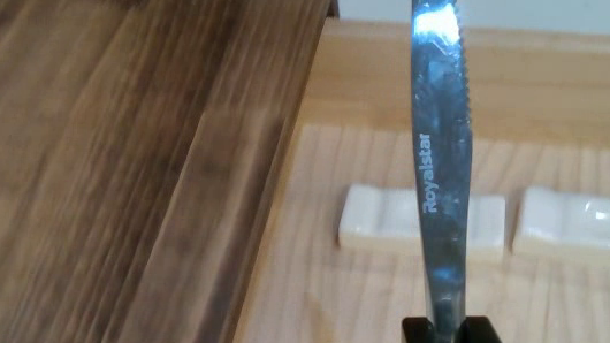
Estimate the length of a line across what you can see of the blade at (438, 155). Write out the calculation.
Physical size ≈ 1.4 cm
Edge pixels: (415, 157), (471, 153)
Apparent size = √((471 - 415)² + (157 - 153)²) = 56 px
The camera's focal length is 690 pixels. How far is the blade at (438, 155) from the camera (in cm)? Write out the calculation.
Distance = focal length · physical size / apparent size = 690 · 1.4 / 56 = 17.2 cm
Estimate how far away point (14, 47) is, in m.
0.442
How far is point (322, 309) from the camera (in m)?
0.447
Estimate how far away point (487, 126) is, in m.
0.493
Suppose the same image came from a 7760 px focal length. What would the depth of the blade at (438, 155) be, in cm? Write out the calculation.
Distance = focal length · physical size / apparent size = 7760 · 1.4 / 56 = 194.0 cm
